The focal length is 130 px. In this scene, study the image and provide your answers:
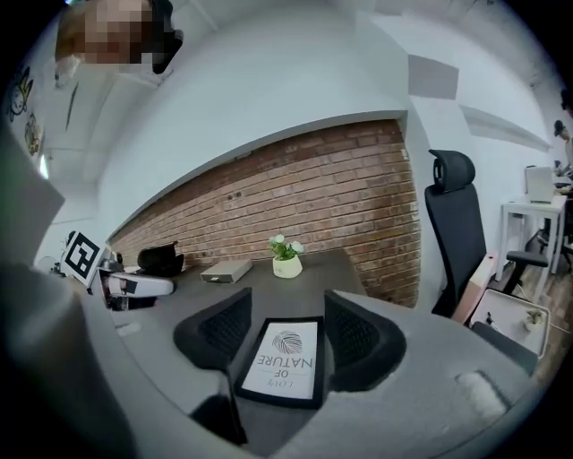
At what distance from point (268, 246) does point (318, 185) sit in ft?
1.533

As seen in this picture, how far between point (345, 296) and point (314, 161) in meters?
0.745

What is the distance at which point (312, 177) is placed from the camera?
71.6cm

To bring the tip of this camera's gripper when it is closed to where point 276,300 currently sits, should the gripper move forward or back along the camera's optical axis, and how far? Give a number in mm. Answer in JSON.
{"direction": "forward", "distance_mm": 302}

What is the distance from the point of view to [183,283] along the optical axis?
2.168 ft

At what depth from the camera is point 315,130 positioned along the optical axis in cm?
66.9

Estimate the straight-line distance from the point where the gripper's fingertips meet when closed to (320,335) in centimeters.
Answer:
23.6

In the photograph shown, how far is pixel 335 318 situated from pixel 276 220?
2.397ft

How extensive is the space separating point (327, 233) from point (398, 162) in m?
0.584

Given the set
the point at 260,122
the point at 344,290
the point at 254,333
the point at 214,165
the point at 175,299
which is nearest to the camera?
the point at 254,333

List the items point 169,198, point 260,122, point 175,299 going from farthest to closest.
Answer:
point 169,198 > point 260,122 > point 175,299

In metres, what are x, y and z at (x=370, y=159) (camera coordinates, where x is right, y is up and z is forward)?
(0.457, 0.357, 0.631)

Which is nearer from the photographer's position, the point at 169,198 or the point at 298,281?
the point at 298,281

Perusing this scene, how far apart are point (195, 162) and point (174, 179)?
25.1 centimetres

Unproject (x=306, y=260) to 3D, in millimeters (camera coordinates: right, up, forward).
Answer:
(105, -187, 689)

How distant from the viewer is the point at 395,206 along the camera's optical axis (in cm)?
63.4

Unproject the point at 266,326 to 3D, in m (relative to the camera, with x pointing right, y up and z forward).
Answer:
(-0.050, -0.255, 0.290)

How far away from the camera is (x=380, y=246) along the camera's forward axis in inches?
26.83

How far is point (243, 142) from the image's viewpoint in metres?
0.633

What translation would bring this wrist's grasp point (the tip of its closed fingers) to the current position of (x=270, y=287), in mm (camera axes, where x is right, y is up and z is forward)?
(-55, -193, 393)

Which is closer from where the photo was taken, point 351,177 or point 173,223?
point 351,177

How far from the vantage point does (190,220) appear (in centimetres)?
95.7

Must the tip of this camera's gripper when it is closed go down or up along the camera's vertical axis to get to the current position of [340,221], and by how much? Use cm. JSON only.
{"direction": "up", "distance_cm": 6.7}

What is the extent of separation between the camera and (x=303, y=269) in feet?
1.949

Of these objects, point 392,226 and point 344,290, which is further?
point 392,226

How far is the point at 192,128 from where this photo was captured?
697 mm

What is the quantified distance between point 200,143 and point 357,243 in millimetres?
1128
